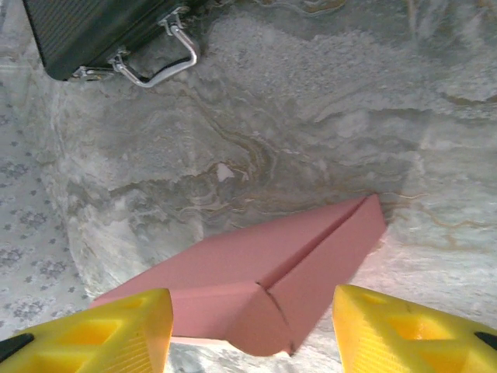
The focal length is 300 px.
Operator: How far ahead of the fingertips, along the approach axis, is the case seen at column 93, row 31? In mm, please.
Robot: 229 mm.
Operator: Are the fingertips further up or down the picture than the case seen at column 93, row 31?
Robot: In the picture, the fingertips appear further down.
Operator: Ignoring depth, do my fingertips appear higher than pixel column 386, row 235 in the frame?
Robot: No.
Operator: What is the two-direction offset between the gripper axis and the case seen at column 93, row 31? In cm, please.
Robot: The alignment correction needed for the case seen at column 93, row 31 in gripper coordinates is 13.8 cm to the left and 8.3 cm up.
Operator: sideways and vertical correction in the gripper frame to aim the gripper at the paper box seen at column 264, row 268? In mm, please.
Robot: Go 6 mm to the right and 25 mm down.
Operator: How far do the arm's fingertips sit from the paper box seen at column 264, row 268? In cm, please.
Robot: 5.1 cm from the fingertips.
